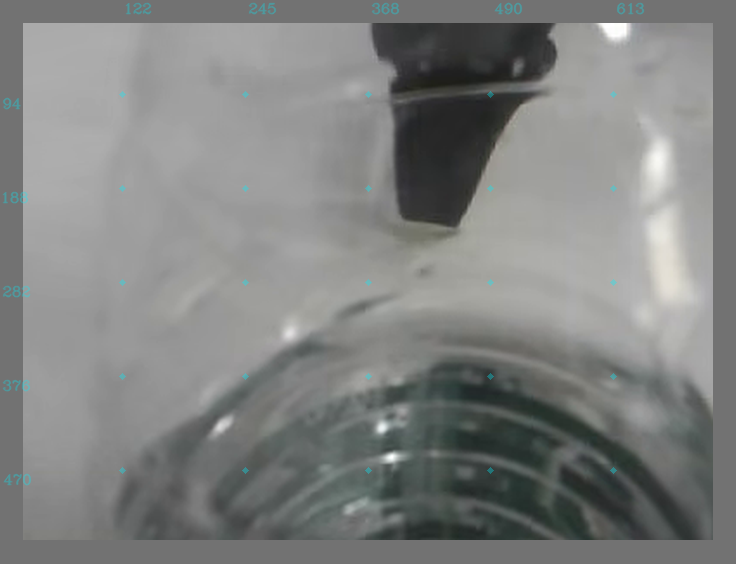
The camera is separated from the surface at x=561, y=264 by 0.29 meters.
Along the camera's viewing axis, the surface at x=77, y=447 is 0.21 meters out.
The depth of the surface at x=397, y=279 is 0.27 meters.
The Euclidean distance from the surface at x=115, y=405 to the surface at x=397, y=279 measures 0.10 meters.
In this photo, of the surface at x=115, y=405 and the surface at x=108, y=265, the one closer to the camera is the surface at x=115, y=405.
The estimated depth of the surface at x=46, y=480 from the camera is 0.20 meters.
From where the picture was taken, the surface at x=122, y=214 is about 0.30 meters away.
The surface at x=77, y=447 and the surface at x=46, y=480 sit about 0.01 meters from each other.
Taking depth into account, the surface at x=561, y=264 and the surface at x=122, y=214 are 0.15 meters apart.
